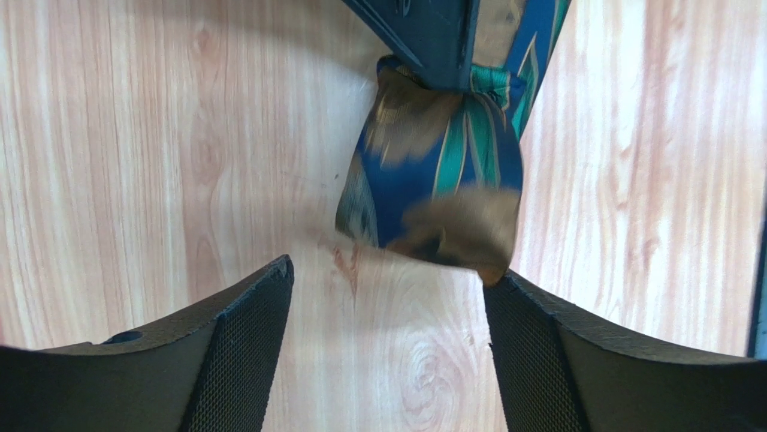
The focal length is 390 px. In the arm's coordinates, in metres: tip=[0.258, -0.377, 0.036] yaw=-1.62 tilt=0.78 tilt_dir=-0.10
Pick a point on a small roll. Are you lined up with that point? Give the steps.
Small roll: at (431, 188)
Where the gripper would land if lowered straight down: (384, 255)
Offset right in the picture ≈ 0.010 m
Offset up in the picture ≈ 0.032 m
Picture right, in the arm's axes = (cos(yaw), sin(yaw)) = (cos(-1.62), sin(-1.62)) = (-0.049, -0.999)
Picture up, in the arm's axes = (-sin(yaw), cos(yaw)) = (0.999, -0.049)
Move = offset right × picture right + offset up × picture up = 0.010 × (-0.049, -0.999) + 0.032 × (0.999, -0.049) = (0.031, -0.012) m
New position = tip + move = (0.258, -0.377) + (0.031, -0.012) = (0.289, -0.389) m
Distance to move = √(0.031² + (-0.012)²) = 0.033 m
Lined up (within 0.02 m)? 0.033 ≥ 0.02, so no
